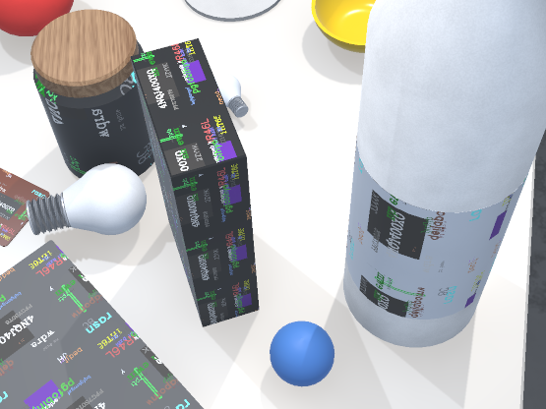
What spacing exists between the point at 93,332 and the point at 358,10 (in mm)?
357

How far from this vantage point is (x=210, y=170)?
1.356ft

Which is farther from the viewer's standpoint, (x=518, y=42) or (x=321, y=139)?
(x=321, y=139)

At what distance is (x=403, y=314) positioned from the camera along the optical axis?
500 millimetres

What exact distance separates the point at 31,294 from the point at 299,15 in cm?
33.2

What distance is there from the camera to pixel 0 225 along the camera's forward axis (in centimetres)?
59.4

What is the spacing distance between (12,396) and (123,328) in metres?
0.078

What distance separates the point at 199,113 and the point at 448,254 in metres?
0.149

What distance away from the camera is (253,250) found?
1.601 feet

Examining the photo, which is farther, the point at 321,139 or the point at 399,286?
the point at 321,139

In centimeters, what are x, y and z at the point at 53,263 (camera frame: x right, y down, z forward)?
(-14.7, 4.0, 54.9)

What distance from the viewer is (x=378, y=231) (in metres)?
0.447

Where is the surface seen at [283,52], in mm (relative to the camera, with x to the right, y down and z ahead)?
(9, -125, 685)

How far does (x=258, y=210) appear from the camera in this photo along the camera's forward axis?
597 millimetres

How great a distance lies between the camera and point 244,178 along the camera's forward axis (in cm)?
42.8

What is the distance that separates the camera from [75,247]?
584 millimetres
